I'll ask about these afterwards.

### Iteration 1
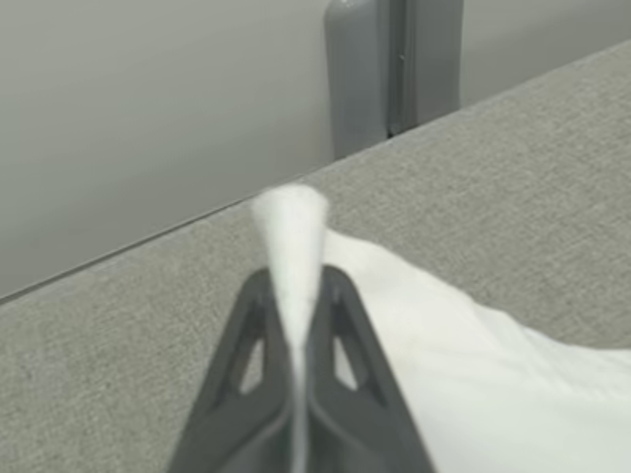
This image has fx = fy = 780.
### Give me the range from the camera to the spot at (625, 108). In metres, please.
0.273 metres


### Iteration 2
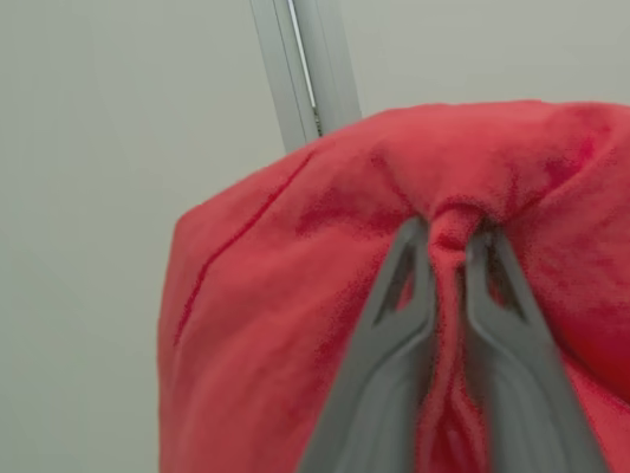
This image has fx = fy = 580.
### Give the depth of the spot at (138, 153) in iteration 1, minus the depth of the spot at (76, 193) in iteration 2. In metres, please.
0.079 metres

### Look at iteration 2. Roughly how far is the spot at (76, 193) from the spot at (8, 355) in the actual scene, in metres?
0.121 metres

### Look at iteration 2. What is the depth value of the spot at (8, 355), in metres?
0.467 metres

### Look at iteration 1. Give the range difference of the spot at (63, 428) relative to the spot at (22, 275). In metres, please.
-0.368 metres

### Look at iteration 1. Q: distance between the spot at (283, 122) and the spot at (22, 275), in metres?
0.225 metres

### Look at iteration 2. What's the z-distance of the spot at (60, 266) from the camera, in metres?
0.467 metres

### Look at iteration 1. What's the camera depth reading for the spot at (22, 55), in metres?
0.454 metres

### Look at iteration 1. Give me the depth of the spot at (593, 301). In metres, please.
0.211 metres

